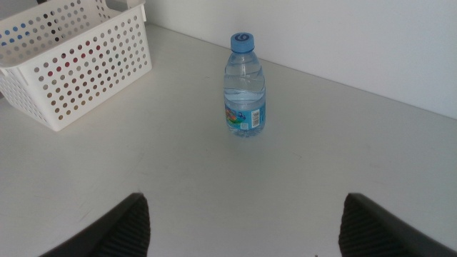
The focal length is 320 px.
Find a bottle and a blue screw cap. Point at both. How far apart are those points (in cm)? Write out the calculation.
Bottle: at (243, 78), depth ≈ 45.1 cm
Blue screw cap: at (241, 39), depth ≈ 43.0 cm
Difference across the image ≈ 4.8 cm
Depth difference = 45.1 − 43.0 = 2.1 cm
Total distance = √(difference across the image² + depth difference²) = √(4.8² + 2.1²) = 5.2 cm
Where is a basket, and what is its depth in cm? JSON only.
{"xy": [75, 56], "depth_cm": 51.4}
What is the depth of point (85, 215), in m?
0.435
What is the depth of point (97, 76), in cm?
57.0
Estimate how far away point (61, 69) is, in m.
0.503
